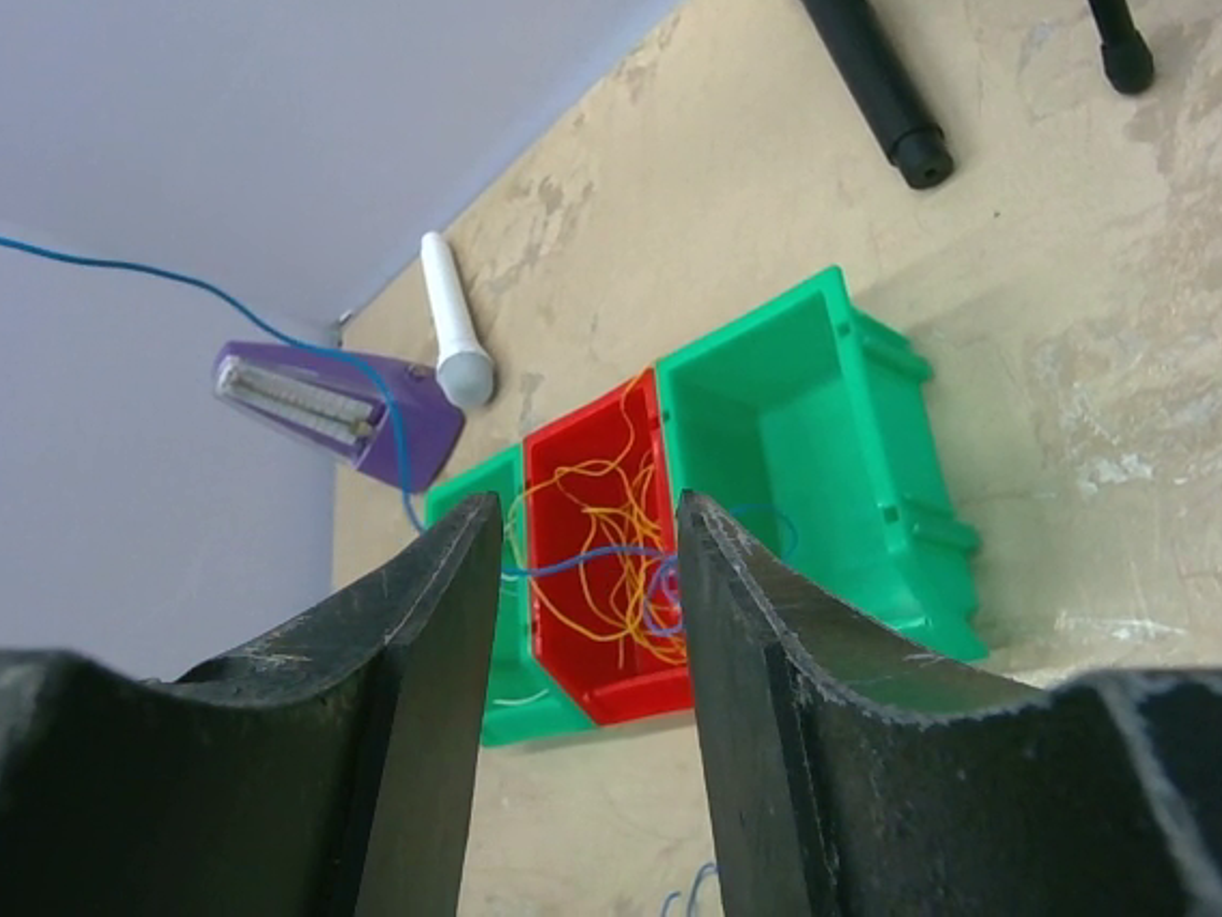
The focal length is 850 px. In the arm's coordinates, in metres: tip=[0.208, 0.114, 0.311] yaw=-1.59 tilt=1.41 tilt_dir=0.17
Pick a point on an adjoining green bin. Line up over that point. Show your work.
Adjoining green bin: at (792, 410)
Where the gripper would land: (1177, 670)
Gap right in the image ≈ -0.152 m
Gap up in the image ≈ 0.163 m
Image right, in the arm's axes = (cos(yaw), sin(yaw)) = (cos(-1.59), sin(-1.59)) = (-0.019, -1.000)
Image up, in the arm's axes = (-sin(yaw), cos(yaw)) = (1.000, -0.019)
Move = gap right × image right + gap up × image up = -0.152 × (-0.019, -1.000) + 0.163 × (1.000, -0.019) = (0.166, 0.149) m
Goal = tip + move = (0.208, 0.114) + (0.166, 0.149) = (0.374, 0.263) m
Distance to move = √(0.166² + 0.149²) = 0.223 m
Lined up already (within 0.02 m)? 0.223 ≥ 0.02, so no
